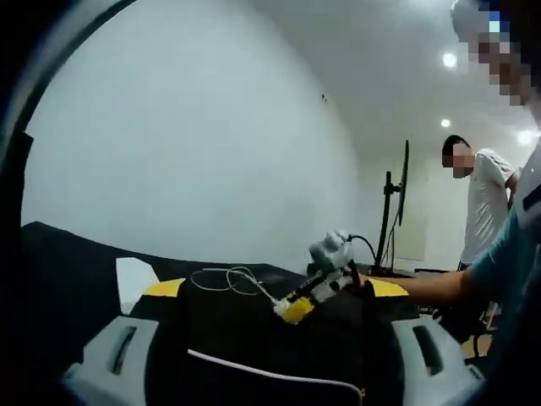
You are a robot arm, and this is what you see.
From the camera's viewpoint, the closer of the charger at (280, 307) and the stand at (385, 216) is the charger.
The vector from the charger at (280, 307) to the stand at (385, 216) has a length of 97 cm.
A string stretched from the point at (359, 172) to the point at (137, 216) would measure 277 cm.
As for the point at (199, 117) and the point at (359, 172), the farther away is the point at (359, 172).
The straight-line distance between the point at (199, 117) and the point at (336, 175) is 151 cm.
